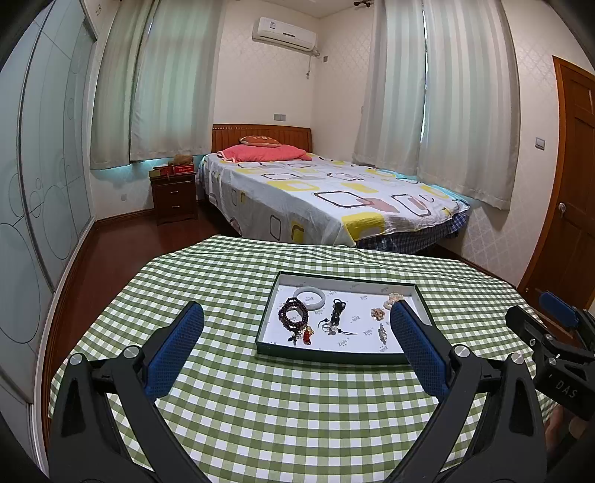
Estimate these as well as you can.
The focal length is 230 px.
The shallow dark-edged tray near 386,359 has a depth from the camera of 31.7 cm.
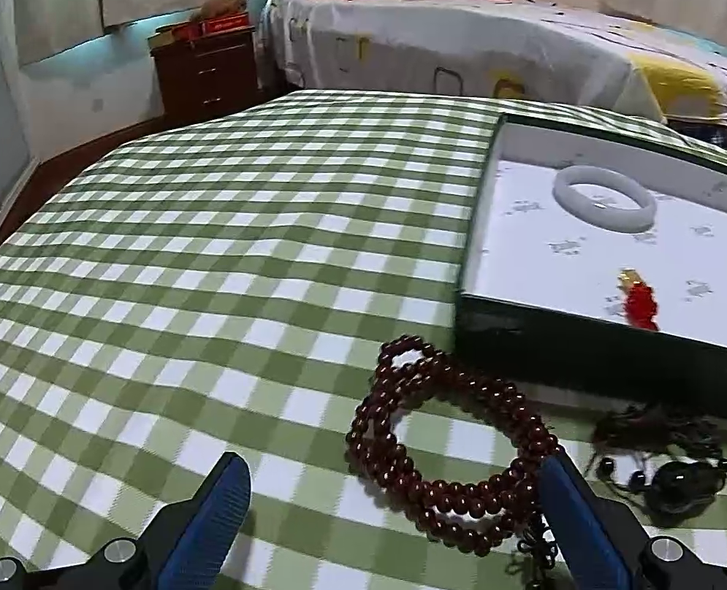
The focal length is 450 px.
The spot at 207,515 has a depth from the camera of 8.4 cm.
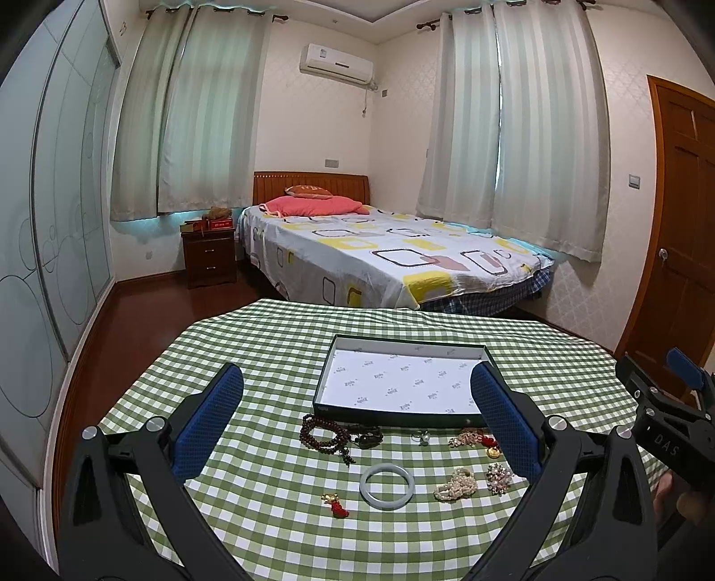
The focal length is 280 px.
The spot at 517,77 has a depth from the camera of 133.0 cm.
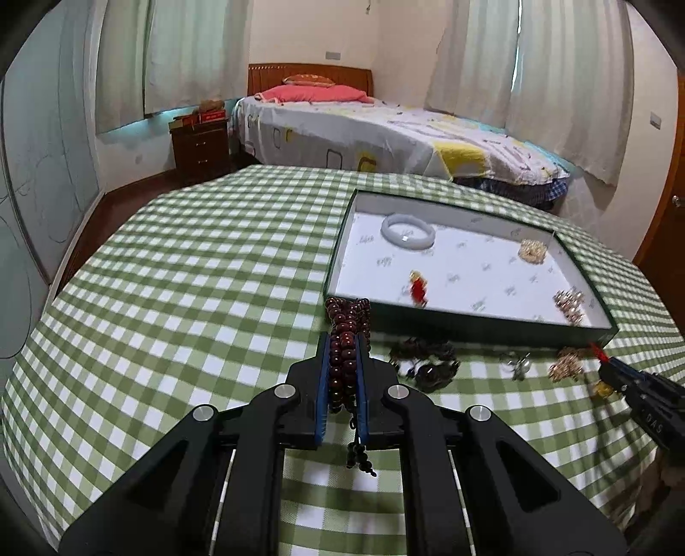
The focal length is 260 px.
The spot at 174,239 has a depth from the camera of 28.9 cm.
